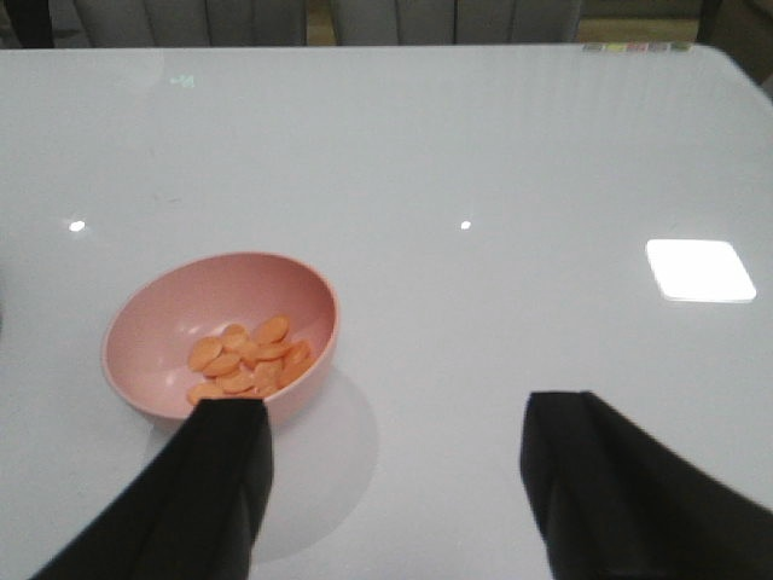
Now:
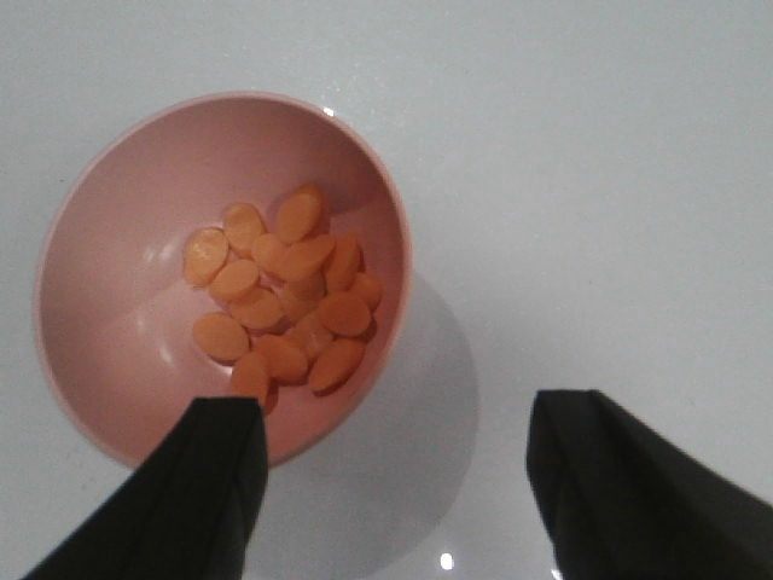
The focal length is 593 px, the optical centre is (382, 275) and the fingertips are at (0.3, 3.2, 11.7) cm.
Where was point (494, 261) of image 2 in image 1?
[395, 370]
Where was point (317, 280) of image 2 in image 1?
[277, 365]
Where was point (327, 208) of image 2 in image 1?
[291, 329]
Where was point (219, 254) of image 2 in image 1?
[214, 351]
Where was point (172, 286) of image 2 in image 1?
[179, 368]
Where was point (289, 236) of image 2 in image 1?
[263, 340]
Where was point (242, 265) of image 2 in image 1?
[229, 356]
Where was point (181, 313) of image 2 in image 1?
[182, 382]
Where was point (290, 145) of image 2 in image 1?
[275, 286]
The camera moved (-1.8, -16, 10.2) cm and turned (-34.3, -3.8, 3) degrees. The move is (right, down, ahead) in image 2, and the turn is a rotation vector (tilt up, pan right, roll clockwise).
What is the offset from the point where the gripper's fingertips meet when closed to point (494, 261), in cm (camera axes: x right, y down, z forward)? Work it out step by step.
In image 1: (395, 370)
Lens distortion: small
Corrected for the turn = (395, 370) rotated by (34.3, 3.8, -3) degrees = (434, -6)
Disparity in y = -6 − 261 = -267 px
Pixels from centre = -6 − 275 = -281 px
Depth = (focal length × move down − pixels from centre × move ahead) / disparity = (593 × (-16) − (-281) × 10.2) / (-267) = (-9488 − (-2866.2)) / (-267) = -6621.8 / (-267) = 24.8 cm
Right of the camera = (x − centre x) × depth / focal length = (494 − 382) × 24.8 / 593 = 4.7 cm
Down from the camera = (y − centre y) × depth / focal length = (261 − 275) × 24.8 / 593 = -0.6 cm
Offset = (right, down, depth) − fingertips = (4.7, -0.6, 24.8) − (0.3, 3.2, 11.7) = (4.4, -3.8, 13.1) cm
Between the fingers? no
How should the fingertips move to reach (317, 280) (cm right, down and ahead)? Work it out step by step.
In image 1: (277, 365)
Lens distortion: small
Corrected for the turn = (277, 365) rotated by (34.3, 3.8, -3) degrees = (306, -4)
Disparity in y = -4 − 280 = -284 px
Pixels from centre = -4 − 275 = -279 px
Depth = (focal length × move down − pixels from centre × move ahead) / disparity = (593 × (-16) − (-279) × 10.2) / (-284) = (-9488 − (-2845.8)) / (-284) = -6642.2 / (-284) = 23.4 cm
Right of the camera = (x − centre x) × depth / focal length = (317 − 382) × 23.4 / 593 = -2.6 cm
Down from the camera = (y − centre y) × depth / focal length = (280 − 275) × 23.4 / 593 = 0.2 cm
Offset = (right, down, depth) − fingertips = (-2.6, 0.2, 23.4) − (0.3, 3.2, 11.7) = (-2.9, -3.0, 11.7) cm
Between the fingers? no
